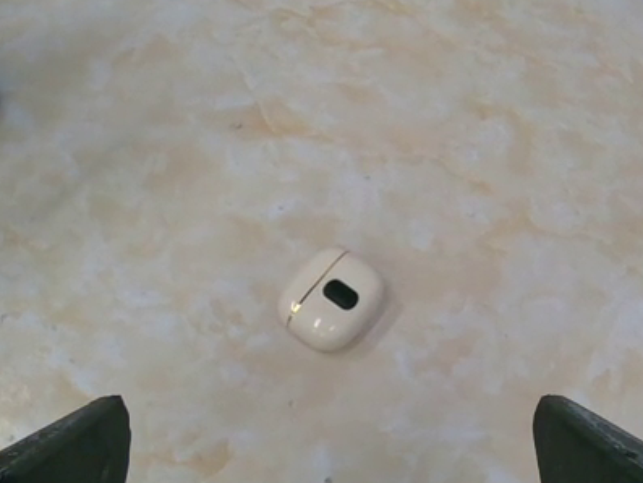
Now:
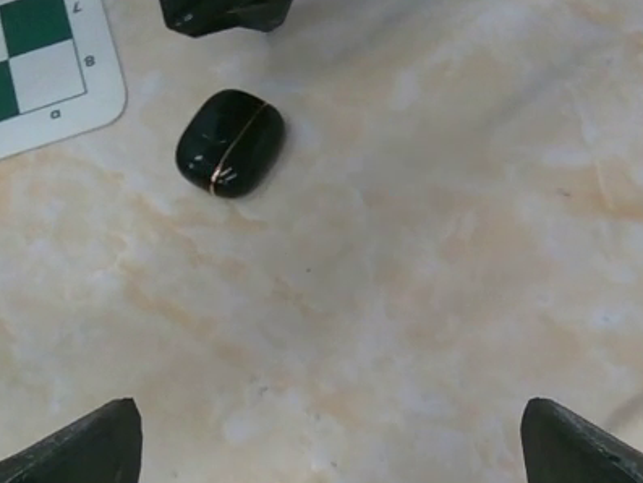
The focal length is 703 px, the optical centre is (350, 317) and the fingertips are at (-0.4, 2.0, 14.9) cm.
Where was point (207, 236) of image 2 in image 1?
out of view
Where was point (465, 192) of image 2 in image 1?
[157, 138]
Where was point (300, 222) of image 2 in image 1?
[21, 184]
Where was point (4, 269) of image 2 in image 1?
out of view
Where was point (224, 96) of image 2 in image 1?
out of view
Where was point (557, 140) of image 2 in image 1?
[226, 90]
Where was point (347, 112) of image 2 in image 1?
[52, 97]
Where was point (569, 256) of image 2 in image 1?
[246, 170]
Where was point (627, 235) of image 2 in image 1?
[290, 147]
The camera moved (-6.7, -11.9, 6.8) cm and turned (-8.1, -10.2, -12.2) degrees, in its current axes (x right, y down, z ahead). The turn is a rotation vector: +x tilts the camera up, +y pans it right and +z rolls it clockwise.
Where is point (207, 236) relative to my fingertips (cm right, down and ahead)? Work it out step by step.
In image 1: out of view, so can't triangulate
Depth by eye ~ 34.6 cm
Right of the camera = (x - centre x) * depth / focal length = (207 - 350) * 34.6 / 703 = -7.0 cm
Down from the camera = (y - centre y) * depth / focal length = (236 - 317) * 34.6 / 703 = -4.0 cm
Offset = (right, down, depth) - fingertips = (-7.0, -4.0, 34.6) - (-0.4, 2.0, 14.9) = (-6.6, -6.0, 19.7) cm
Between the fingers? no
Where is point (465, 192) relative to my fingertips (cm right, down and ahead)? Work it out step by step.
In image 1: (157, 138)
Lens distortion: small
Without the rotation = (157, 138) rotated by (8.1, 10.2, 12.2) degrees = (333, 10)
Disparity in y = 10 - 192 = -182 px
Pixels from centre = 10 - 317 = -307 px
Depth = (focal length * move down - pixels from centre * move ahead) / disparity = (703 * (-11.9) - (-307) * 6.8) / (-182) = (-8365.7 - (-2087.6)) / (-182) = -6278.1 / (-182) = 34.5 cm
Right of the camera = (x - centre x) * depth / focal length = (465 - 350) * 34.5 / 703 = 5.6 cm
Down from the camera = (y - centre y) * depth / focal length = (192 - 317) * 34.5 / 703 = -6.1 cm
Offset = (right, down, depth) - fingertips = (5.6, -6.1, 34.5) - (-0.4, 2.0, 14.9) = (6.0, -8.1, 19.6) cm
Between the fingers? no
